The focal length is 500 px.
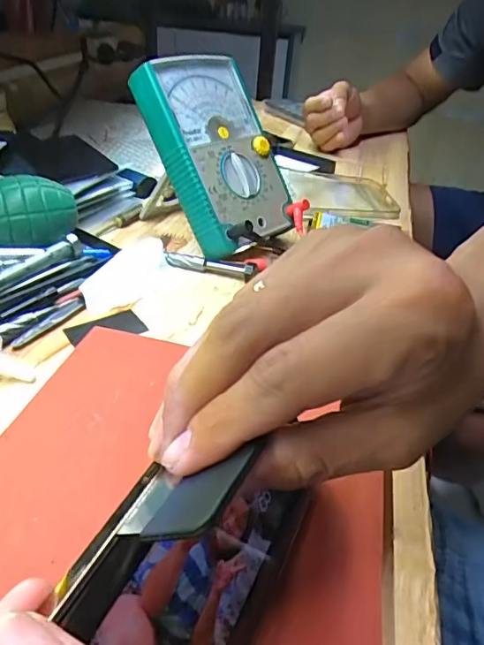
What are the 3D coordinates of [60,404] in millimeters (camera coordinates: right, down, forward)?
(-103, 46, 282)

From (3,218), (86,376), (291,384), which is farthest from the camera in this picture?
(3,218)

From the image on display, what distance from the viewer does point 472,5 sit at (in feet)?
2.505

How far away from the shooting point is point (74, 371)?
1.006ft

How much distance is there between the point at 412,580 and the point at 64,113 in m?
0.699

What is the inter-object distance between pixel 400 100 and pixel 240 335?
2.961ft

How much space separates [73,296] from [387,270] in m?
0.282

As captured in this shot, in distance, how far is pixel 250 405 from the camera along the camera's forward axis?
0.136 meters

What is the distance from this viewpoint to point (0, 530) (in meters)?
0.213

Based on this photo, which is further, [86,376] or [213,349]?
[86,376]

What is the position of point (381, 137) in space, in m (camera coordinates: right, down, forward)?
(0.253, -0.336, 0.902)

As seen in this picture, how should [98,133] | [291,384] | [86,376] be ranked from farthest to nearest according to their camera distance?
[98,133] > [86,376] > [291,384]

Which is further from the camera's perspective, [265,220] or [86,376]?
[265,220]

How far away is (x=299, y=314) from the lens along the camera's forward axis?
0.144 metres

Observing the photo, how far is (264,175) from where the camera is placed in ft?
1.496

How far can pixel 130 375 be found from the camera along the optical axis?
302 millimetres

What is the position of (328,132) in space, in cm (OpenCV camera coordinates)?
(13.0, -28.5, 74.8)

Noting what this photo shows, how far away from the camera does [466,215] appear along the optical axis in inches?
39.89

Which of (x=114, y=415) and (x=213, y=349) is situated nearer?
(x=213, y=349)

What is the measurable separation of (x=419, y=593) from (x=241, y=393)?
14.3cm

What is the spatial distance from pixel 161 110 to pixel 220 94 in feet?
0.236

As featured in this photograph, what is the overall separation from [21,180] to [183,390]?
315 mm

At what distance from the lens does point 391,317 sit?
13.0cm
